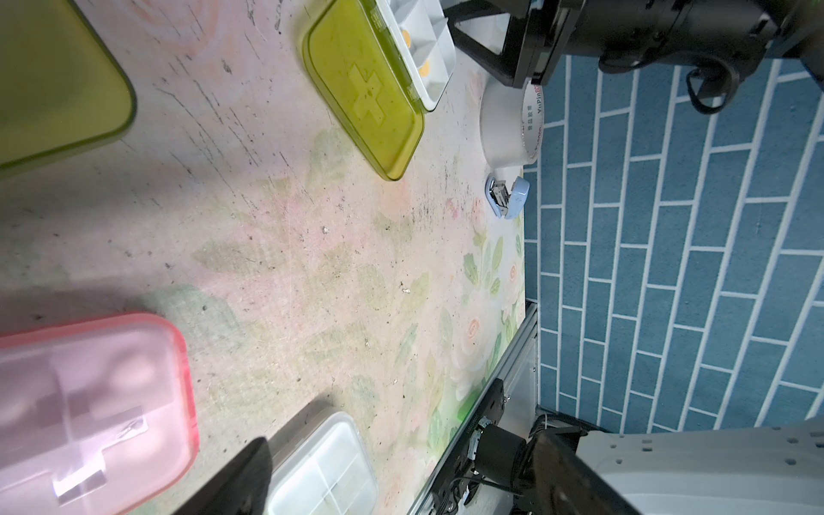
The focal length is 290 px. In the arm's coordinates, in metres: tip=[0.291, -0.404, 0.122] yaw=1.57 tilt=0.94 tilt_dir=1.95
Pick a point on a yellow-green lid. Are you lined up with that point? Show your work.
Yellow-green lid: at (353, 61)
Where the gripper would land if lowered straight down: (252, 353)
Error right in the picture ≈ 0.073 m
Error up in the picture ≈ 0.163 m
Picture right, in the arm's axes = (cos(yaw), sin(yaw)) = (cos(1.57), sin(1.57)) = (0.001, 1.000)
Picture up, in the arm's axes = (-sin(yaw), cos(yaw)) = (-1.000, 0.001)
Move = error right * picture right + error up * picture up = 0.073 * (0.001, 1.000) + 0.163 * (-1.000, 0.001) = (-0.163, 0.073) m
New position = tip + move = (0.291, -0.404) + (-0.163, 0.073) = (0.128, -0.331) m
Distance to move = sqrt((-0.163)^2 + 0.073^2) = 0.179 m
Lined up (within 0.02 m)? 0.179 >= 0.02, so no
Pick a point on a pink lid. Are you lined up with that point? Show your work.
Pink lid: at (101, 440)
Where the gripper would land if lowered straight down: (252, 353)
Error right in the picture ≈ -0.062 m
Error up in the picture ≈ -0.005 m
Picture right, in the arm's axes = (cos(yaw), sin(yaw)) = (cos(1.57), sin(1.57)) = (0.001, 1.000)
Picture up, in the arm's axes = (-sin(yaw), cos(yaw)) = (-1.000, 0.001)
Move = error right * picture right + error up * picture up = -0.062 * (0.001, 1.000) + (-0.005) * (-1.000, 0.001) = (0.005, -0.062) m
New position = tip + move = (0.291, -0.404) + (0.005, -0.062) = (0.296, -0.466) m
Distance to move = sqrt(0.005^2 + (-0.062)^2) = 0.062 m
Lined up (within 0.02 m)? 0.062 >= 0.02, so no
